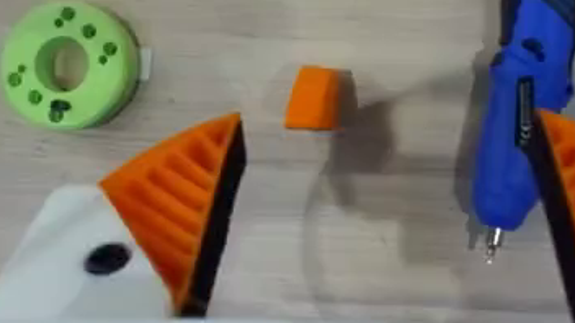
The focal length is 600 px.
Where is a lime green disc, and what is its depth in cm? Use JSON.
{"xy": [64, 25], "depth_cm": 40.6}
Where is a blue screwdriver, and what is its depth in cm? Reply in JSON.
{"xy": [543, 10], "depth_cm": 37.9}
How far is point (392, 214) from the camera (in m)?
0.41
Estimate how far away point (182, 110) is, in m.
0.42
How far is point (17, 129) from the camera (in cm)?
42.4
